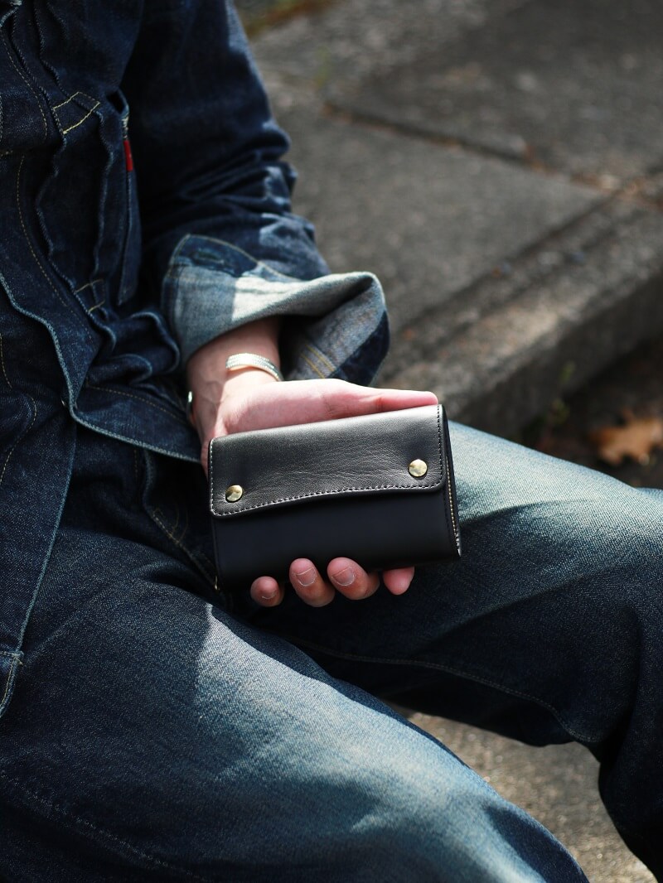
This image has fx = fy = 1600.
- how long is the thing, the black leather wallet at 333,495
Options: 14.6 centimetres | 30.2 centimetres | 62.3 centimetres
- 14.6 centimetres
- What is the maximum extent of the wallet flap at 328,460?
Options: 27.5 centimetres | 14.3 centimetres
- 14.3 centimetres
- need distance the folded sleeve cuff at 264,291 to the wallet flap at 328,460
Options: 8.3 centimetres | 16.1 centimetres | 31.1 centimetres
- 16.1 centimetres
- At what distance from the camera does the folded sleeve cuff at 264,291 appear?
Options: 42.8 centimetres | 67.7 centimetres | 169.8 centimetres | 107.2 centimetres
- 107.2 centimetres
